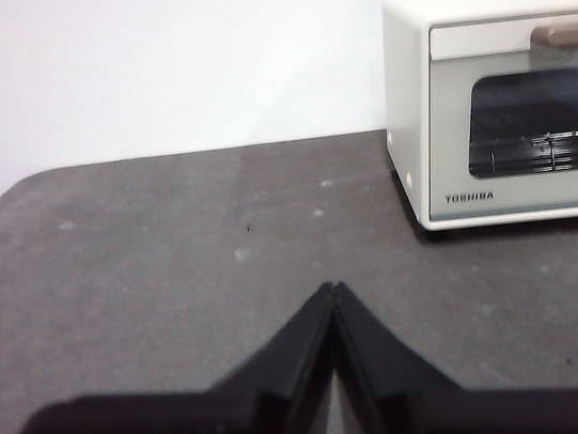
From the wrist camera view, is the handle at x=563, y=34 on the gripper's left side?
no
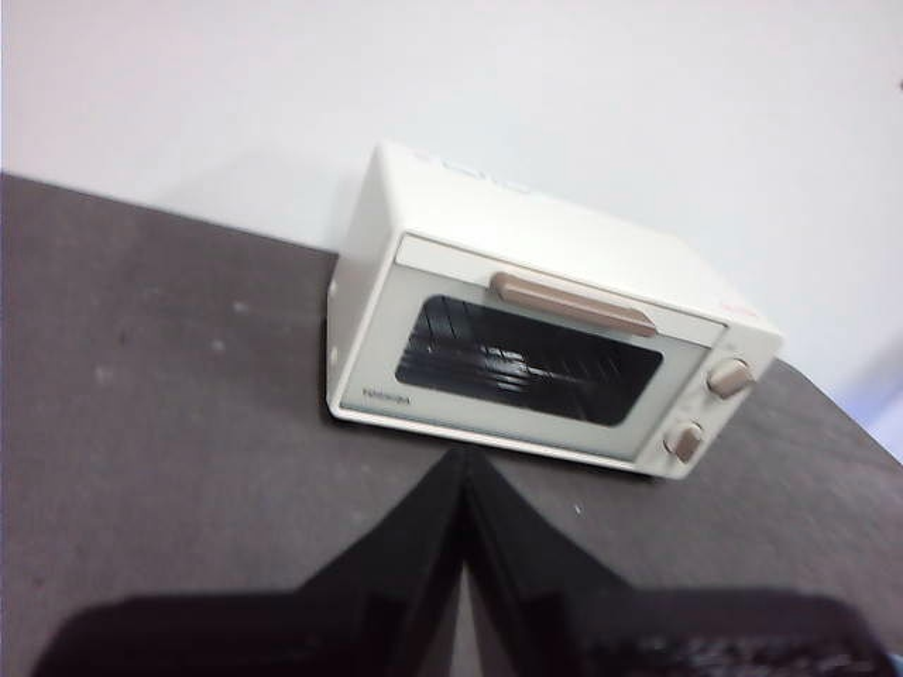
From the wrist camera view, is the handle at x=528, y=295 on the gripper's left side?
no
